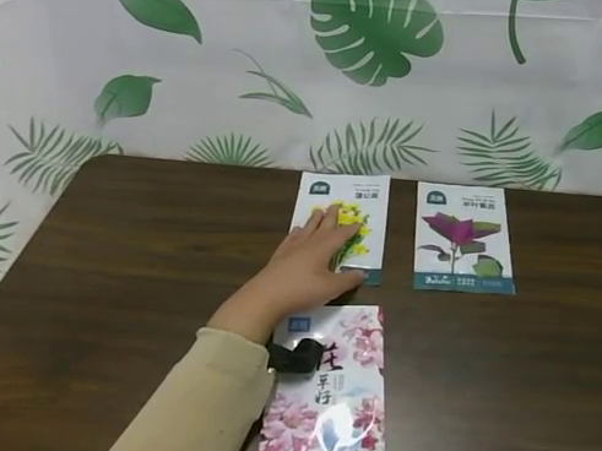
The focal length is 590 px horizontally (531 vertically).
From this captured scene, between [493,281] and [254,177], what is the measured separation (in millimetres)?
354

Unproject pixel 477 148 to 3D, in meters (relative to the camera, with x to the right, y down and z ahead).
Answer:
(0.225, -0.109, 0.722)

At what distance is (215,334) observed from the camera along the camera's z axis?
54.2 cm

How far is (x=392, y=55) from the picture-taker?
64.2cm

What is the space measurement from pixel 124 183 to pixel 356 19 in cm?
38.9

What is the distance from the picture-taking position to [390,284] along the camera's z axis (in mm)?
668

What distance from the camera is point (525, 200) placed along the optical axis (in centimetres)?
73.8

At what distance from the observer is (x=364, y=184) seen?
0.76 m

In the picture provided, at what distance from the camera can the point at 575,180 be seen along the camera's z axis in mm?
731

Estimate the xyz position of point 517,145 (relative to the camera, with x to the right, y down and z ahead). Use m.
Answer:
(0.276, -0.111, 0.712)

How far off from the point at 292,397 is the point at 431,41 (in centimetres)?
43.1

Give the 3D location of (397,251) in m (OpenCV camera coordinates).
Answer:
(0.114, 0.035, 0.695)

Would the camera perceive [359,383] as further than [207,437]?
Yes

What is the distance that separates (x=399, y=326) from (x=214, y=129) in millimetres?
366

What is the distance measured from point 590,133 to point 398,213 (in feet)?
0.88

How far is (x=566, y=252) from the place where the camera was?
0.68 metres

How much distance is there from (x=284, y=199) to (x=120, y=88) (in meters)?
0.25

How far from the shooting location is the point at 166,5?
2.117 feet

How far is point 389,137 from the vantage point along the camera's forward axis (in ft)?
2.43
